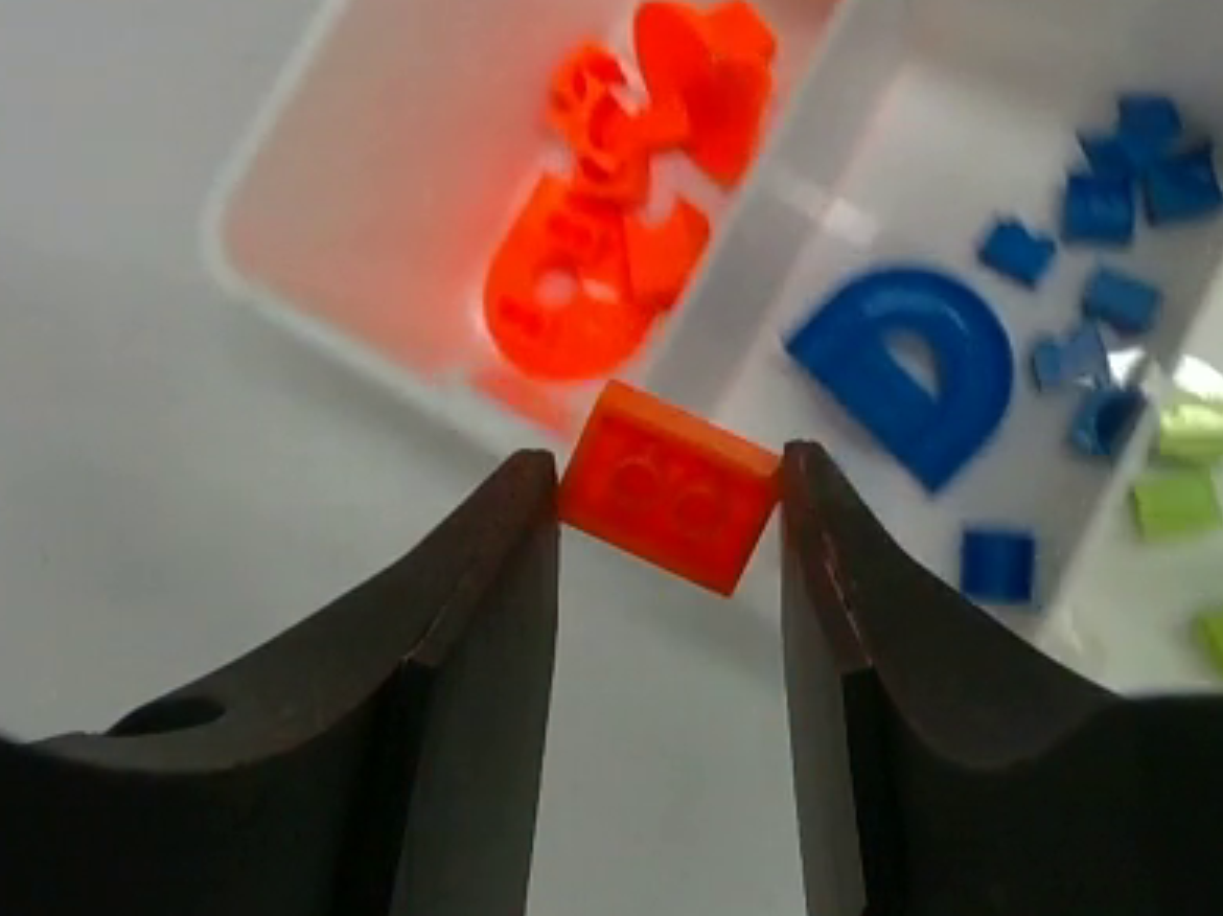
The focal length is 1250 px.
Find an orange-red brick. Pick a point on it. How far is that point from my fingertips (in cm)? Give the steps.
Where the fingertips would meet: pixel (671, 474), depth ≈ 14.9 cm
Orange-red brick: pixel (672, 481), depth ≈ 13.7 cm
Forward = object depth − fingertip depth = 13.7 − 14.9 = -1.2 cm
Right of the fingertips ≈ 0.0 cm
Down from the fingertips ≈ -0.1 cm
Distance = √(forward² + right² + down²) = √((-1.2)² + 0.0² + (-0.1)²) = 1.2 cm
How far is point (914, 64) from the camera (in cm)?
30.4
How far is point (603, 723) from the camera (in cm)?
29.7
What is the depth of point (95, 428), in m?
0.345
